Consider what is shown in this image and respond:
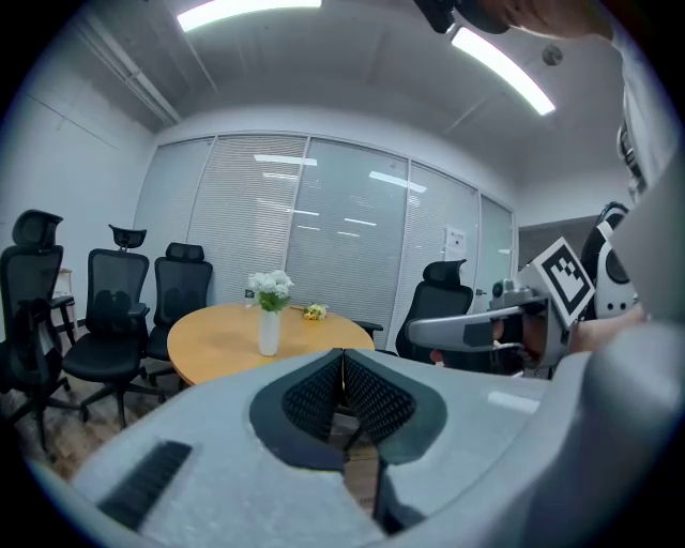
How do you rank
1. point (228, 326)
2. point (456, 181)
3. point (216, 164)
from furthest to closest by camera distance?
point (456, 181)
point (216, 164)
point (228, 326)

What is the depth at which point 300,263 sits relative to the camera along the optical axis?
144.4 centimetres

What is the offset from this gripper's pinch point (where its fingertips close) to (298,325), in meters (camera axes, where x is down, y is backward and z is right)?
(0.255, -0.761, -0.263)

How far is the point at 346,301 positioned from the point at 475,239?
183.5 cm

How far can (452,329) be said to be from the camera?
116mm

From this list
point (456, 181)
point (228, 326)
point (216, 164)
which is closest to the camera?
point (228, 326)

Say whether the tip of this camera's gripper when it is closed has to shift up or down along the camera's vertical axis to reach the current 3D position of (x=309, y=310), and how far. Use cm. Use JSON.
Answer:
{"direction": "down", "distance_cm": 20.8}

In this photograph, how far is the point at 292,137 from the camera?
1.401m

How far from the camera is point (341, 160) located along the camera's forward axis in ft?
4.844

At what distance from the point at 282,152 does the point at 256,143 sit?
0.339m

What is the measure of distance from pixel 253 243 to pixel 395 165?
1699 mm

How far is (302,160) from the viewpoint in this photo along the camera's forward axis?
1.423 meters

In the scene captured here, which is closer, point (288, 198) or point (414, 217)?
point (288, 198)

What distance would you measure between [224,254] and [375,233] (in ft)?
4.865

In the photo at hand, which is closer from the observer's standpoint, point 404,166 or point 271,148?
point 271,148

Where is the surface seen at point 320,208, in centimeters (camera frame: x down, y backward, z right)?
(-59.9, -145.9, -21.3)

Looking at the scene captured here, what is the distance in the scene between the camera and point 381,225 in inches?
60.65

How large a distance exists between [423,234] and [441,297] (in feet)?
2.995

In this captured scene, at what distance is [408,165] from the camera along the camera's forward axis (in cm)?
156.4

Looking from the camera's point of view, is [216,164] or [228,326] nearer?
[228,326]

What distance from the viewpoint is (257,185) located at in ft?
4.507

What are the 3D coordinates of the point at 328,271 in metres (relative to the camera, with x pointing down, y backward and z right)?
(-0.002, -1.479, -0.139)

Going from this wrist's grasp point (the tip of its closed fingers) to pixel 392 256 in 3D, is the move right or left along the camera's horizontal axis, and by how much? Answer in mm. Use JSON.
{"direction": "right", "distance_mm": 480}

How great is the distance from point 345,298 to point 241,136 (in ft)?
6.983

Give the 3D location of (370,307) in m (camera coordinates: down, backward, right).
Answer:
(0.354, -1.542, 0.271)

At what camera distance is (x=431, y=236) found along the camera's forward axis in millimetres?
1623

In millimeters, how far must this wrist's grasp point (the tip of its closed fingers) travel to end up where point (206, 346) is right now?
680
